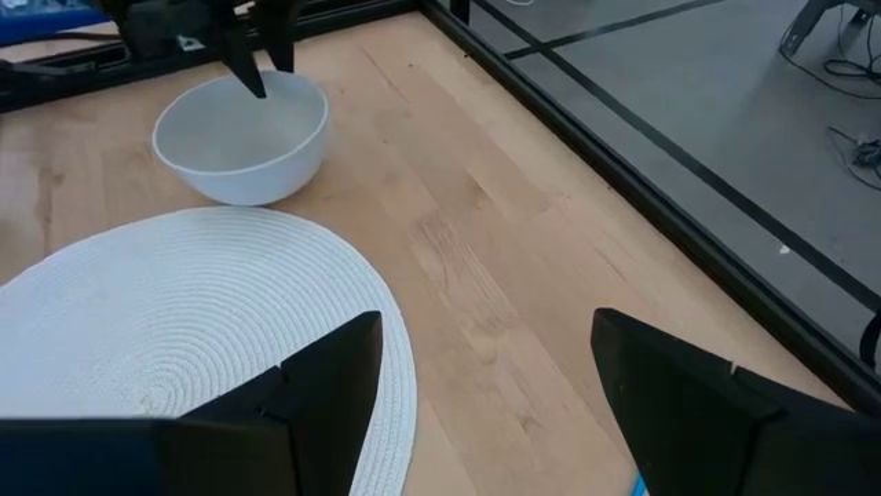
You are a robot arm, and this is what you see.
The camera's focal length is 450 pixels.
How far is it, along the gripper's heading, from the fingertips to the white bowl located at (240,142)?
Approx. 35.2 centimeters.
Before grasping the white bowl, what lateral and vertical alignment move is needed?
21.0 centimeters left, then 0.2 centimeters up.
